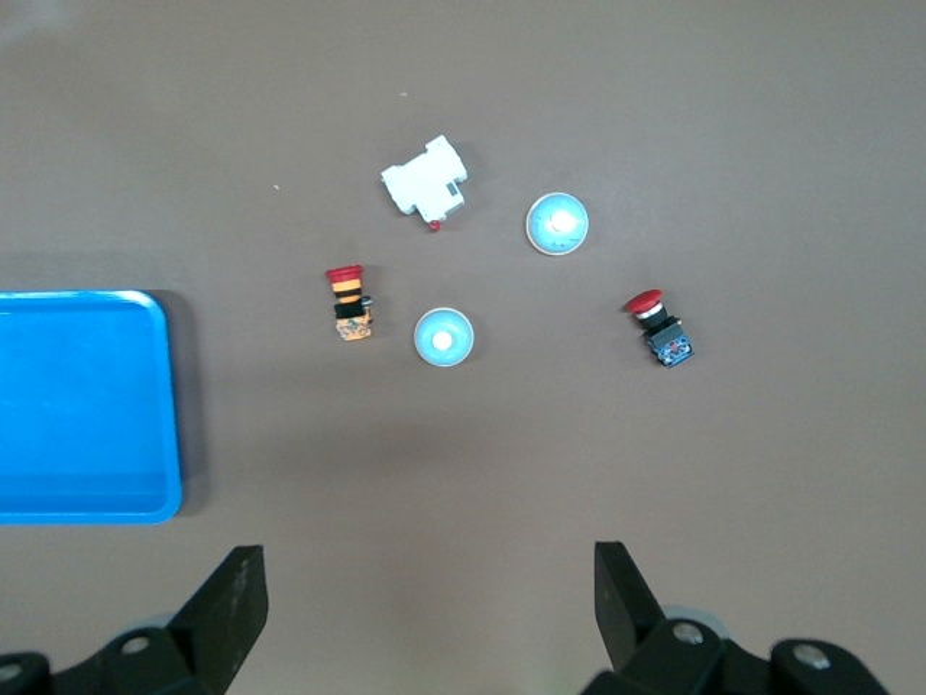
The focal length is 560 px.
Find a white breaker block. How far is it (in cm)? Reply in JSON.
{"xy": [428, 186], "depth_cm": 56.2}
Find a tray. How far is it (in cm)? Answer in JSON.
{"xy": [87, 409], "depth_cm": 64.1}
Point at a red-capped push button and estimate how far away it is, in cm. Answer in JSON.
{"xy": [657, 330], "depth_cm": 57.9}
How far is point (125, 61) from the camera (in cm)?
58.9
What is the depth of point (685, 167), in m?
0.580
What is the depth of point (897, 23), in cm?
55.1
